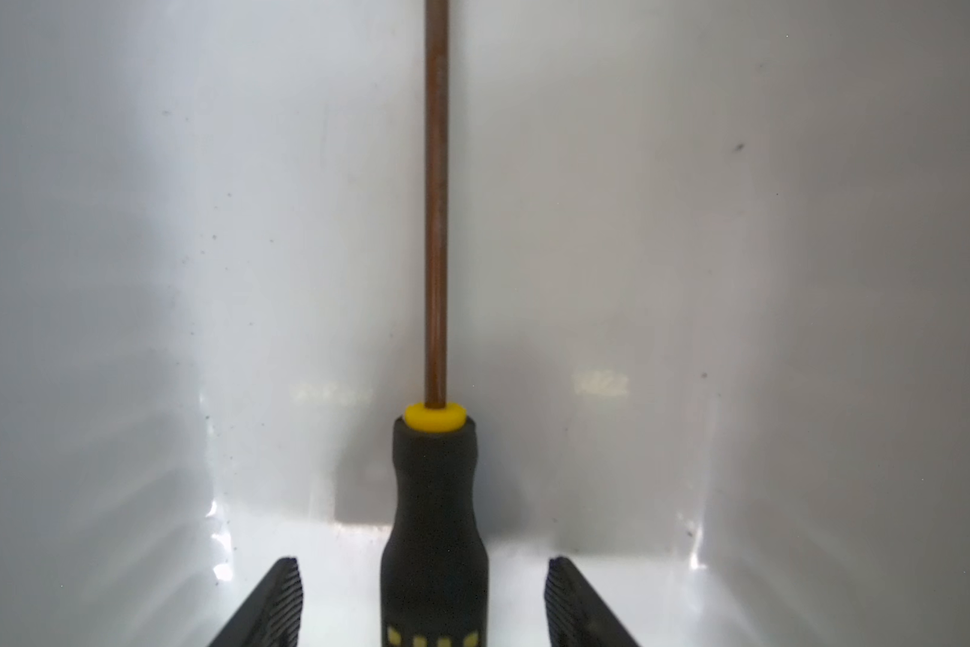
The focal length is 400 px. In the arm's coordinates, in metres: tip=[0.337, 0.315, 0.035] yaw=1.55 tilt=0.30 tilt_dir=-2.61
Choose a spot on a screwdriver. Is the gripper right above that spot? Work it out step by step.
Screwdriver: pixel (433, 565)
Going straight down, the gripper lands at: (428, 580)
Offset right in the picture ~ 0.002 m
Offset up in the picture ~ 0.006 m
Picture right, in the arm's axes = (cos(yaw), sin(yaw)) = (cos(1.55), sin(1.55)) = (0.021, 1.000)
Picture up, in the arm's axes = (-sin(yaw), cos(yaw)) = (-1.000, 0.021)
Move = offset right * picture right + offset up * picture up = 0.002 * (0.021, 1.000) + 0.006 * (-1.000, 0.021) = (-0.006, 0.002) m
Goal = tip + move = (0.337, 0.315) + (-0.006, 0.002) = (0.331, 0.317) m
Length of the move = sqrt((-0.006)**2 + 0.002**2) = 0.006 m
Lined up (within 0.02 m)? 0.006 < 0.02, so yes
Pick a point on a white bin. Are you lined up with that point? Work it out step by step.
White bin: pixel (737, 178)
Going straight down, the gripper lands at: (428, 580)
Offset right in the picture ~ 0.061 m
Offset up in the picture ~ 0.084 m
Picture right, in the arm's axes = (cos(yaw), sin(yaw)) = (cos(1.55), sin(1.55)) = (0.021, 1.000)
Picture up, in the arm's axes = (-sin(yaw), cos(yaw)) = (-1.000, 0.021)
Move = offset right * picture right + offset up * picture up = 0.061 * (0.021, 1.000) + 0.084 * (-1.000, 0.021) = (-0.083, 0.063) m
Goal = tip + move = (0.337, 0.315) + (-0.083, 0.063) = (0.254, 0.378) m
Length of the move = sqrt((-0.083)**2 + 0.063**2) = 0.104 m
Lined up (within 0.02 m)? 0.104 >= 0.02, so no
